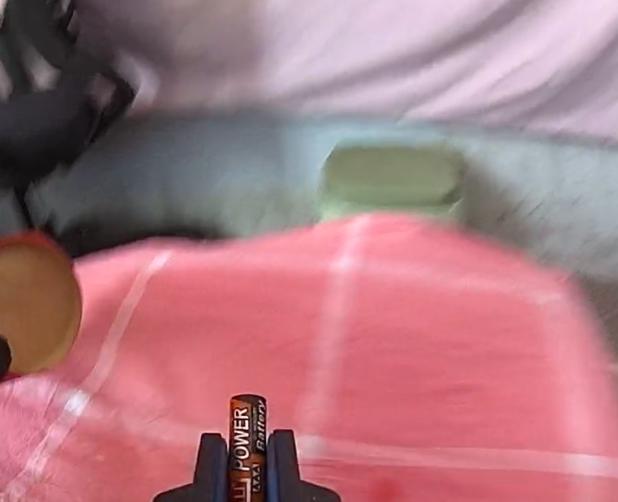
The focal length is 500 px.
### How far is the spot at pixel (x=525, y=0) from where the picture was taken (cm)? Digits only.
73.1

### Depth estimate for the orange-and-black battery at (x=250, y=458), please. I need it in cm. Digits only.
10.8

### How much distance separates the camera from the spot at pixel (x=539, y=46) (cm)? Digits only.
77.2

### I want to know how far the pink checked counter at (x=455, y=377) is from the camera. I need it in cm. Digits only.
19.0

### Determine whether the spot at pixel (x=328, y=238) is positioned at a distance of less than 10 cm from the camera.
No

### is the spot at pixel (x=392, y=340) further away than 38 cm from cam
No

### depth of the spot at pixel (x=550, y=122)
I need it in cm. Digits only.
85.5

